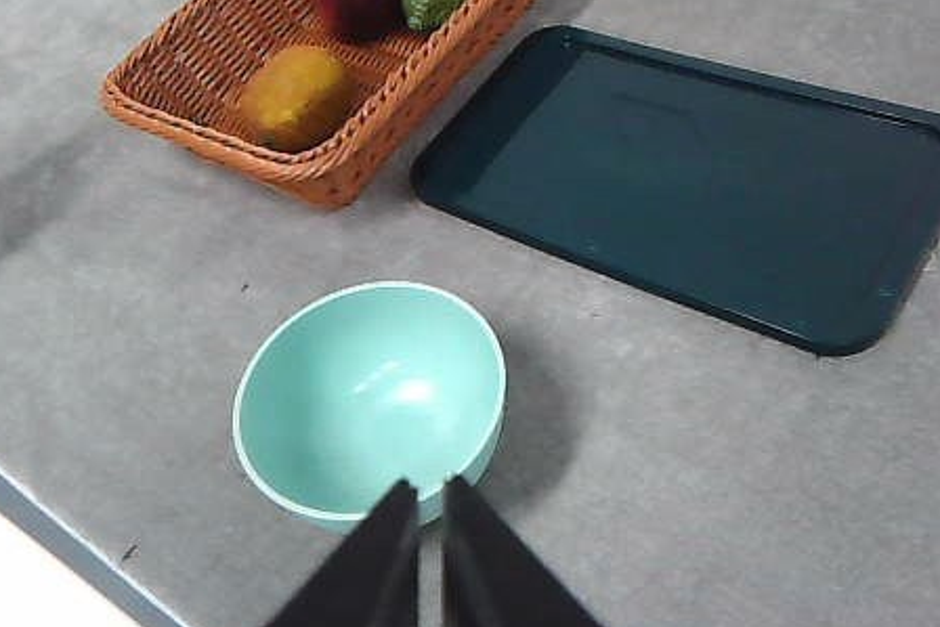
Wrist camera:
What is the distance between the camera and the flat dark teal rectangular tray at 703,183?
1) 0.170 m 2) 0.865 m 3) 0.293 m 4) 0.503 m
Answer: 4
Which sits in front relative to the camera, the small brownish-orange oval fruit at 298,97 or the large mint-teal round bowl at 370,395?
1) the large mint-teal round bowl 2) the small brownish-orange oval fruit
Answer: 1
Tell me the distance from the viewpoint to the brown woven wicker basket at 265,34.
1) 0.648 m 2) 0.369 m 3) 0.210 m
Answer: 1
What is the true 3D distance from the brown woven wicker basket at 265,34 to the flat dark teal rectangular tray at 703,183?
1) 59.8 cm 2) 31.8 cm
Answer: 2
